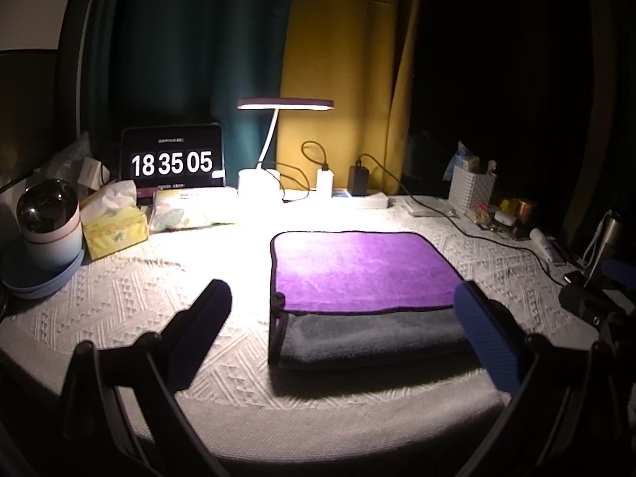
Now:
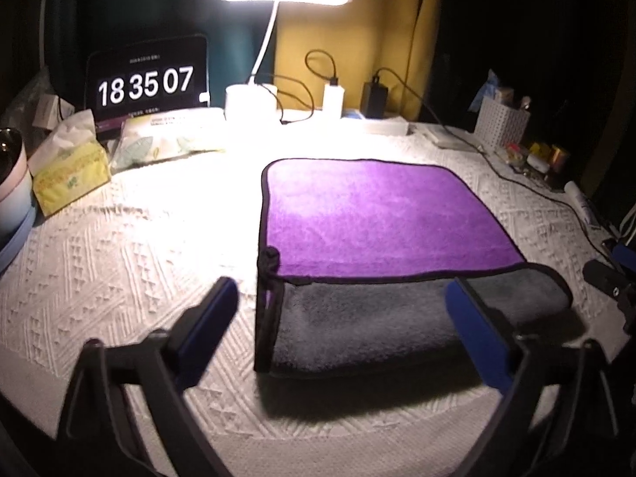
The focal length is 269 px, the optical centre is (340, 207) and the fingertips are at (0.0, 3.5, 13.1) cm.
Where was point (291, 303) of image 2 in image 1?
[293, 325]
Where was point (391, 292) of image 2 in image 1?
[362, 320]
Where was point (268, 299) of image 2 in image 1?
[277, 324]
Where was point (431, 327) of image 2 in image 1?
[387, 339]
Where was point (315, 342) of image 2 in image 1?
[308, 346]
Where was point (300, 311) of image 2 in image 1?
[299, 330]
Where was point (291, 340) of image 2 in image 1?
[293, 343]
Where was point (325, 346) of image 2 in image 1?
[315, 348]
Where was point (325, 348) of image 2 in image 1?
[314, 349]
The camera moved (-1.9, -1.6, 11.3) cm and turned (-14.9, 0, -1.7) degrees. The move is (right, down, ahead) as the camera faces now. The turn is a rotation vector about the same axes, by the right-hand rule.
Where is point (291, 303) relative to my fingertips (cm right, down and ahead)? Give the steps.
In image 1: (293, 325)
Lens distortion: too large to triangulate
Depth: about 18.8 cm
Right of the camera: about -3.6 cm
Down from the camera: about 7.2 cm
Offset = (right, down, depth) - fingertips = (-3.6, 7.2, 18.8) - (0.0, 3.5, 13.1) = (-3.6, 3.7, 5.7) cm
Would the fingertips close on that exact spot? no
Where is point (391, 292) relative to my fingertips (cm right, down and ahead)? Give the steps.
In image 1: (362, 320)
Lens distortion: too large to triangulate
Depth: about 21.0 cm
Right of the camera: about 4.2 cm
Down from the camera: about 7.0 cm
Offset = (right, down, depth) - fingertips = (4.2, 7.0, 21.0) - (0.0, 3.5, 13.1) = (4.2, 3.5, 7.9) cm
Would the fingertips close on that exact spot? no
